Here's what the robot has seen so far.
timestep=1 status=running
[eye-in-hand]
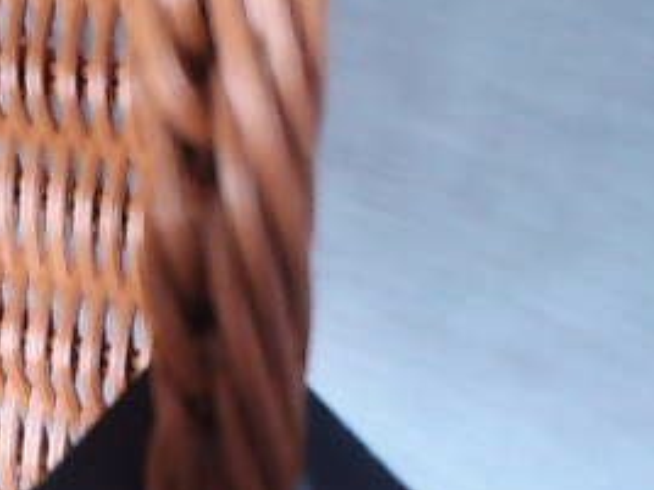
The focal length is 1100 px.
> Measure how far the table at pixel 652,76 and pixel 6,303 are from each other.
18.8 cm.
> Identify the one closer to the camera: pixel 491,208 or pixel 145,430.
Pixel 145,430.
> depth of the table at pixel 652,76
29.7 cm.
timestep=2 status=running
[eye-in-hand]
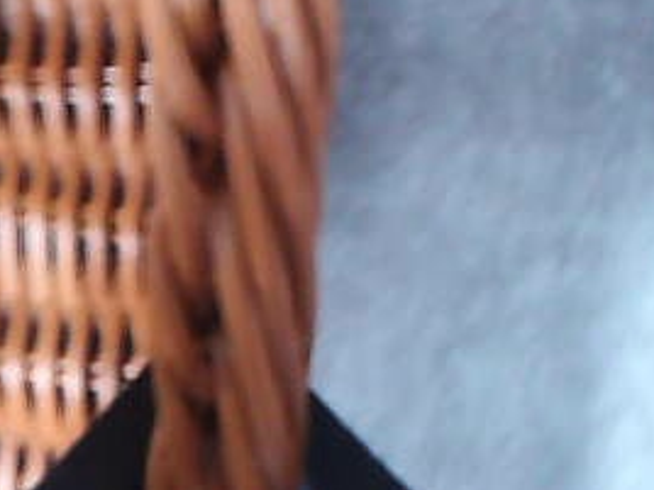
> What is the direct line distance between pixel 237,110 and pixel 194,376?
2.3 cm.
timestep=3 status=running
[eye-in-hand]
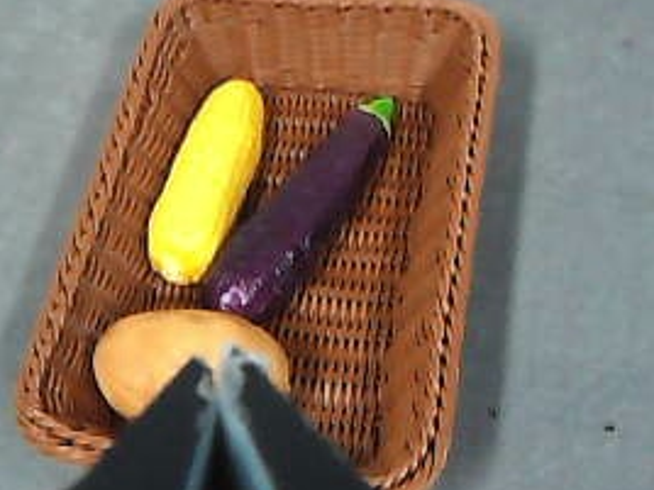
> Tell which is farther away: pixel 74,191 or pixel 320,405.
Pixel 74,191.
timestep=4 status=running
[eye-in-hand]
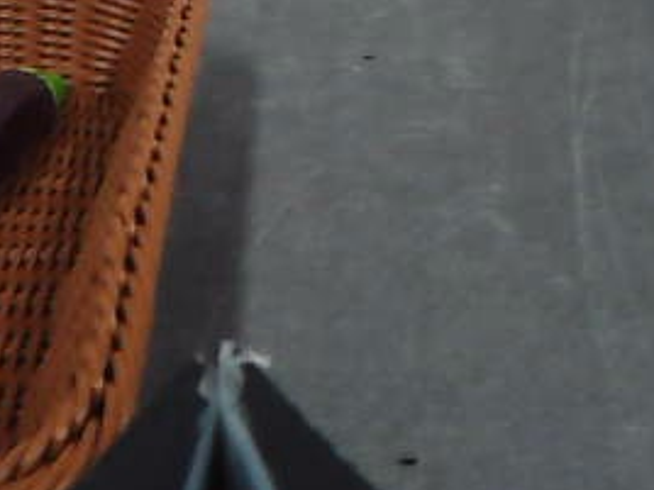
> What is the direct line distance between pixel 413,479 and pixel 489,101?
21.8 cm.
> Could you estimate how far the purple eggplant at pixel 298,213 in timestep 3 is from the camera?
54.5 cm.
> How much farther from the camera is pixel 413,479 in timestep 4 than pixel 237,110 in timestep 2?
22.2 cm.
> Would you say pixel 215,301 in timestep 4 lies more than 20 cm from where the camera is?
Yep.
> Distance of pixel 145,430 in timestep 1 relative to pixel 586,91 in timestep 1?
21.9 cm.
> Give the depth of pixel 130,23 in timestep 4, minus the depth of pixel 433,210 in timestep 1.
11.5 cm.
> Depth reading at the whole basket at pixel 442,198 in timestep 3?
54.0 cm.
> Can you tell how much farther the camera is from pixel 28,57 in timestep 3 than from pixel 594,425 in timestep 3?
14.2 cm.
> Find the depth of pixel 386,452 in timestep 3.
49.2 cm.
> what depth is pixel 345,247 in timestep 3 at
57.7 cm.
